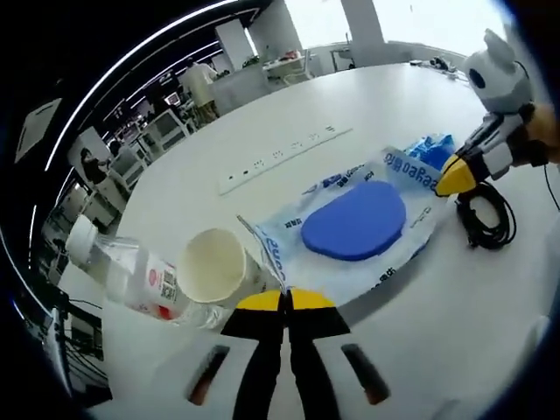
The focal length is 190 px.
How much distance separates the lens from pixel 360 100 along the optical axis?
0.437 meters

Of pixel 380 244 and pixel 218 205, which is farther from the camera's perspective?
pixel 218 205

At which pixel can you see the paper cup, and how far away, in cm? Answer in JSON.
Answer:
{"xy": [214, 268], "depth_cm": 13.1}

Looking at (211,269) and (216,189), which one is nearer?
(211,269)

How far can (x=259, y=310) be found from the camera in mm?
78

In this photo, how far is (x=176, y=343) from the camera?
0.535 ft

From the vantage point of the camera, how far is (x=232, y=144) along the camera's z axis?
46.8cm

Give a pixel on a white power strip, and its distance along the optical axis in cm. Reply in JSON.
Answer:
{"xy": [284, 158], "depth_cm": 33.8}

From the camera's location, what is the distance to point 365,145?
0.292 m

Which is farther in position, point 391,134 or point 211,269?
point 391,134

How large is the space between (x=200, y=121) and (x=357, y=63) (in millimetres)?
2207

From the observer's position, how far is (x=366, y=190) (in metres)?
0.184

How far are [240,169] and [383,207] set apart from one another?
28.9 centimetres

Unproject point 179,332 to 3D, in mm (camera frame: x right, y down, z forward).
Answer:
(-141, 166, 173)

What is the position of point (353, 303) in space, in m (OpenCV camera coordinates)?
(0.064, 0.090, 0.150)

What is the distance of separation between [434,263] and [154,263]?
10.35 inches

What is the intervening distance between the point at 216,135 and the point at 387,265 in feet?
2.082

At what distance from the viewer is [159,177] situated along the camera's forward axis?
1.802ft

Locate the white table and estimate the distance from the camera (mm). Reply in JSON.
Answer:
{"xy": [385, 96], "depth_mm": 420}

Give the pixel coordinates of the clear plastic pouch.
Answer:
(350,235)

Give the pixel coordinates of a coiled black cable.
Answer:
(486, 224)

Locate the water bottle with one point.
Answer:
[122, 276]

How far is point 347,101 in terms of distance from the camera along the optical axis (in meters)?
0.445
